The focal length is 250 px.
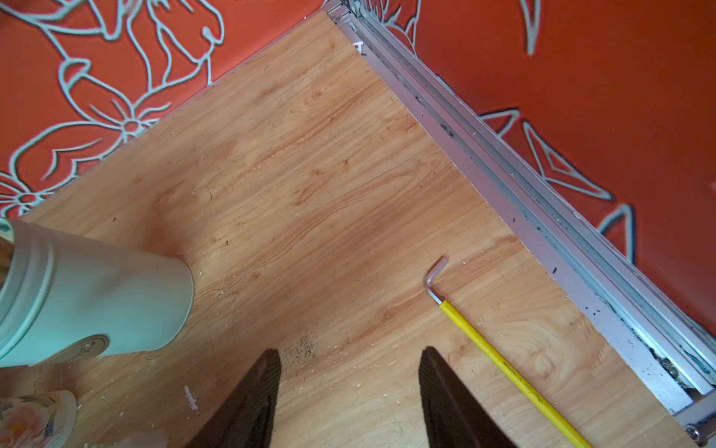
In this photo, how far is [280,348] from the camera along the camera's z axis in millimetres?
266

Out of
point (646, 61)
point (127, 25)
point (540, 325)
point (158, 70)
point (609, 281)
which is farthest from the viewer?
point (158, 70)

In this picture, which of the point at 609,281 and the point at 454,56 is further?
the point at 454,56

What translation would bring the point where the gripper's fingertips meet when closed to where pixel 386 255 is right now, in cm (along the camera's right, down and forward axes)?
(3.8, -1.3, 17.6)

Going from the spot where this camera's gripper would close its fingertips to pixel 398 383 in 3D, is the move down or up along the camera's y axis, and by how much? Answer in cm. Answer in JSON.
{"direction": "down", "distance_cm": 9.1}

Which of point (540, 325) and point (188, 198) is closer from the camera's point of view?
point (540, 325)

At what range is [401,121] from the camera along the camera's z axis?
322 millimetres

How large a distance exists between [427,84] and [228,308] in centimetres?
39.5

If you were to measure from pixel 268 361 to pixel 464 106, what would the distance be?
15.24 inches

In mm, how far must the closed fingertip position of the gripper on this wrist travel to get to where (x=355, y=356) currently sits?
169

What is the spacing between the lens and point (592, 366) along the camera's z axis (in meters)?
0.202

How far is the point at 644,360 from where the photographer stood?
213mm

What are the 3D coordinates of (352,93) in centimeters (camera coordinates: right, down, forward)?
(0.4, -16.6, 35.7)

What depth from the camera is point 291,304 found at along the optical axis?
0.913ft

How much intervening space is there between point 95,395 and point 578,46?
594 mm

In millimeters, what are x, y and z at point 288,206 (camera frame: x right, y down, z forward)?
(-79, -14, 321)

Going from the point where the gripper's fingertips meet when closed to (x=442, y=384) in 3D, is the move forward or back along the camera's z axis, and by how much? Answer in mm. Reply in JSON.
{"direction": "back", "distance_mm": 22}

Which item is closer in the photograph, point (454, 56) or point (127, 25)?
point (454, 56)

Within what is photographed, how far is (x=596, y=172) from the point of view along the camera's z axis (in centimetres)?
24.2

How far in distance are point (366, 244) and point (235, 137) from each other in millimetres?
261

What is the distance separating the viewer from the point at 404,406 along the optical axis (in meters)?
0.223

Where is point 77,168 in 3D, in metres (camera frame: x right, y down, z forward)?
(-0.511, -0.086, 0.467)

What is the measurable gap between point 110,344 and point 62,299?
6.9 cm

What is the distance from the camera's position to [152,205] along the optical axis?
37.9 centimetres

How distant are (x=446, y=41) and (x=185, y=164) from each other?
41.4 cm

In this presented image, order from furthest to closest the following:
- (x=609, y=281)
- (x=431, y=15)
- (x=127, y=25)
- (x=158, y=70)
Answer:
(x=158, y=70) > (x=127, y=25) > (x=431, y=15) > (x=609, y=281)

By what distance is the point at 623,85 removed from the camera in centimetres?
18.8
